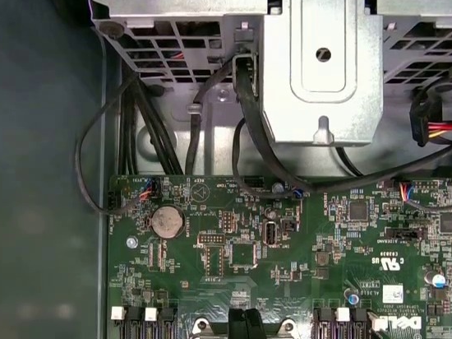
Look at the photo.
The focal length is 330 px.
Operator: Of the statements the metal drive cage seen at <325, 66> is nearer or the coin battery seen at <167, 222> is nearer, regarding closeness to the lens, which one holds?
A) the metal drive cage is nearer B) the coin battery is nearer
Robot: A) the metal drive cage is nearer
Operator: If the arm swaps the places of the coin battery seen at <167, 222> and the metal drive cage seen at <325, 66>, which way does the metal drive cage seen at <325, 66> travel in the image, right or left?
A) right B) left
Robot: B) left
Operator: If the metal drive cage seen at <325, 66> were perfectly sharp in this shot, would any blur on the coin battery seen at <167, 222> come from it being in front of the focus or behind the focus?
A) behind the focus B) in front of the focus
Robot: A) behind the focus
Operator: After rotating the image 180 degrees, does the metal drive cage seen at <325, 66> appear to the left of the coin battery seen at <167, 222>?
A) yes B) no
Robot: A) yes
